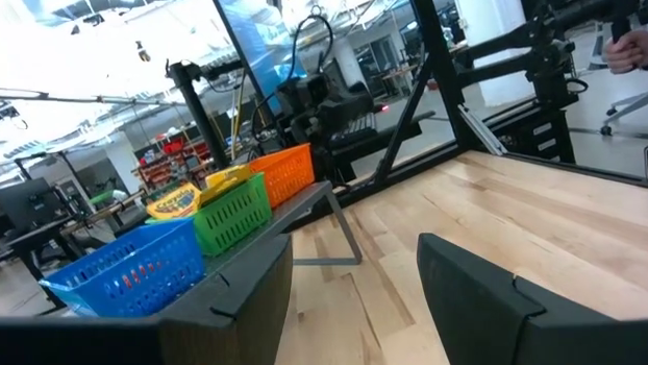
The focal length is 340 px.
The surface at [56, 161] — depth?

I'd estimate 4.198 meters.

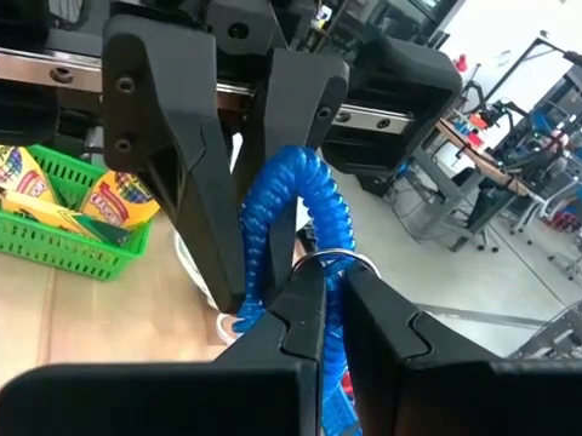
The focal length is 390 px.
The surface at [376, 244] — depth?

I'd estimate 2.953 meters.

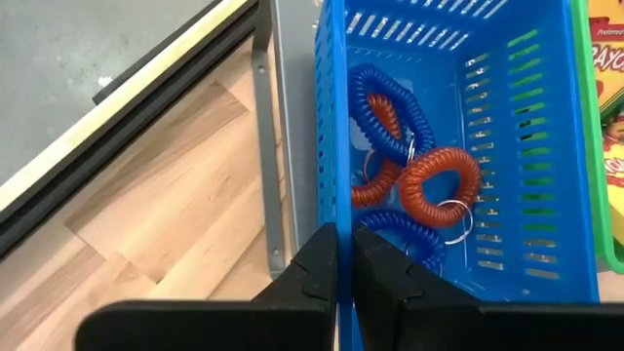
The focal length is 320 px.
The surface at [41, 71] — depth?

I'd estimate 0.946 meters.

